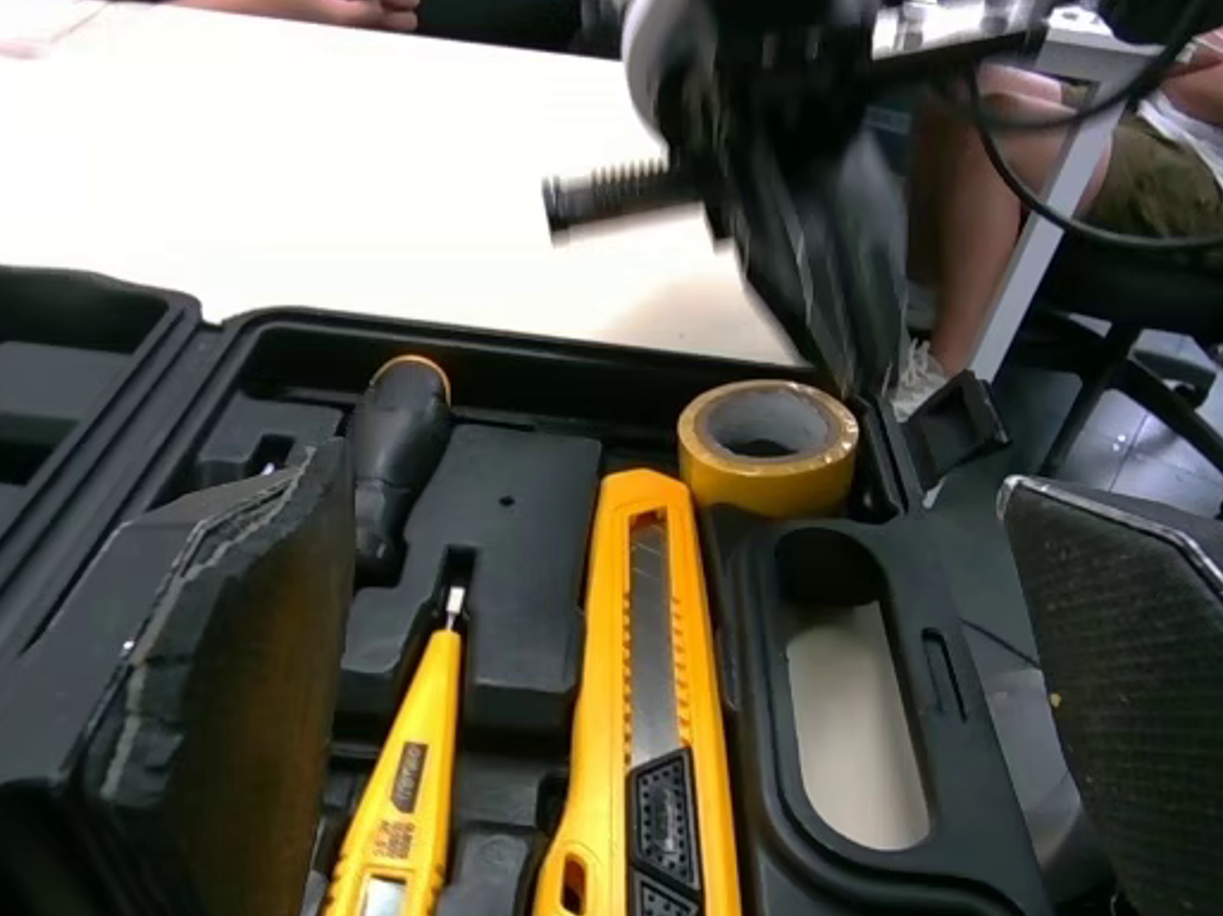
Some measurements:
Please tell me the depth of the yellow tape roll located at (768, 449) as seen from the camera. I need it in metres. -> 0.250 m
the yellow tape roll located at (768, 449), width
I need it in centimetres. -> 4.4 cm
